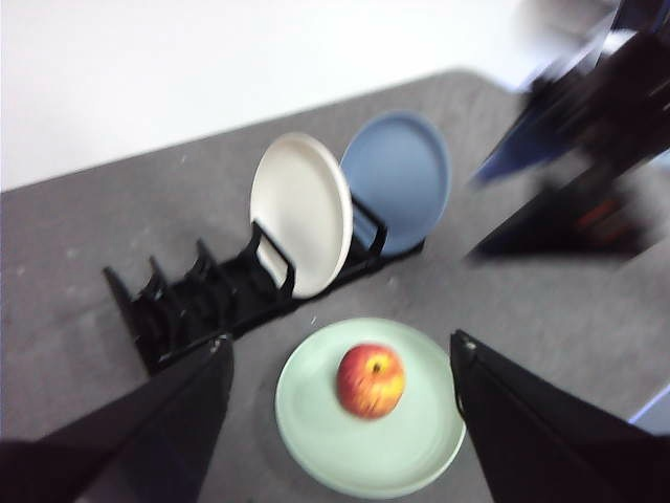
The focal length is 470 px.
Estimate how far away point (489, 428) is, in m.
0.11
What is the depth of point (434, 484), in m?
0.47
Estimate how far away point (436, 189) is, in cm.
62.5
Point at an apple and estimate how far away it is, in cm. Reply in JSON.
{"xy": [371, 380], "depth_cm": 48.0}
